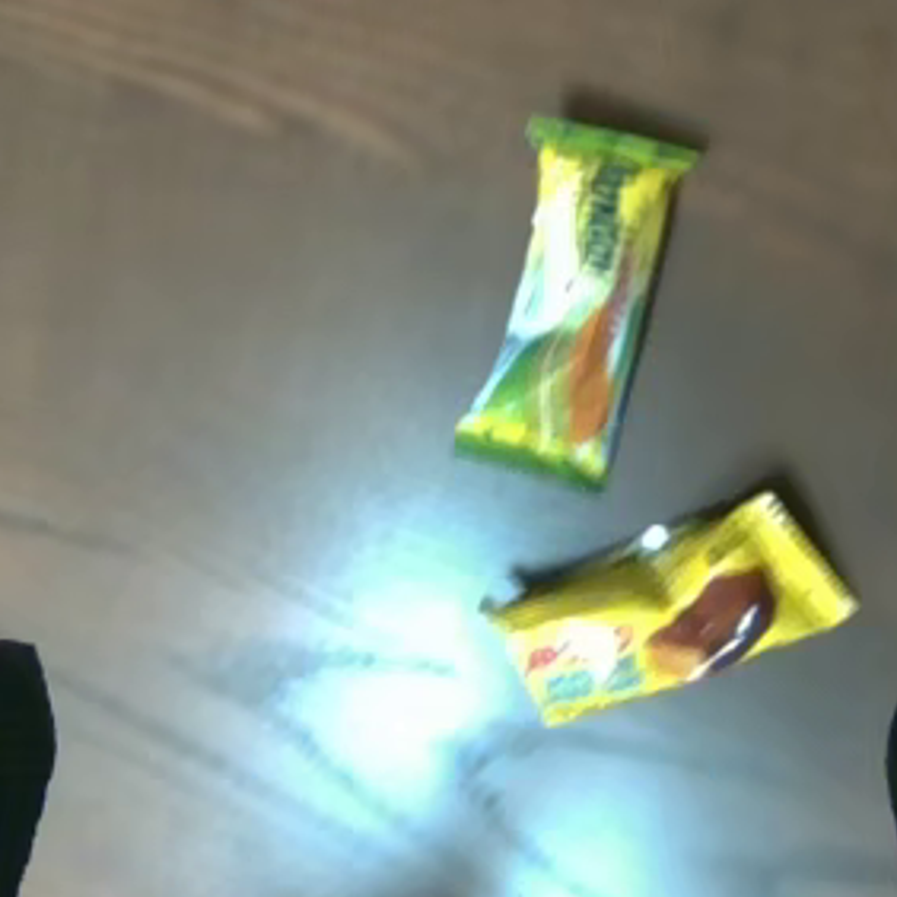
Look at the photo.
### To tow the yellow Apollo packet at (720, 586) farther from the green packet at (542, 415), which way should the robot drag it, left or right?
right

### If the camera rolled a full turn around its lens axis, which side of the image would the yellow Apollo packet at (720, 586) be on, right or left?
right

